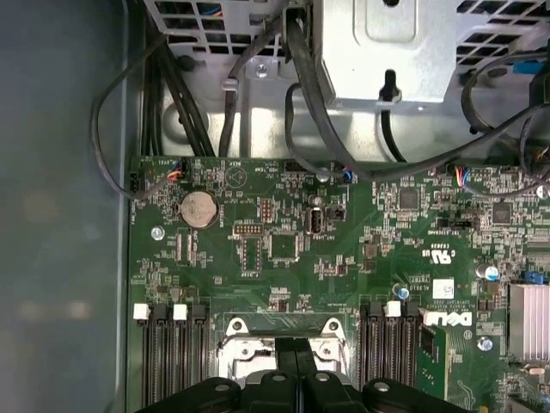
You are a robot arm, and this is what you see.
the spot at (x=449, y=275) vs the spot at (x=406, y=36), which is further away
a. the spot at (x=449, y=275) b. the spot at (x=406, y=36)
a.
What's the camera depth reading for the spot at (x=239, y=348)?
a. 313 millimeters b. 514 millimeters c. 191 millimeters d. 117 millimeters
c.
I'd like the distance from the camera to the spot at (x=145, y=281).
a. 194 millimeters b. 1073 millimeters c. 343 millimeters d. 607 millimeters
a.
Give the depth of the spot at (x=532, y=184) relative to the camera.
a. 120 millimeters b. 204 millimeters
b.
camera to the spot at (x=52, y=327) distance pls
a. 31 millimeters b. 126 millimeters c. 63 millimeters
b.
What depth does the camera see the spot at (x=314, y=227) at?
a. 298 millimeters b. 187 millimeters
b.
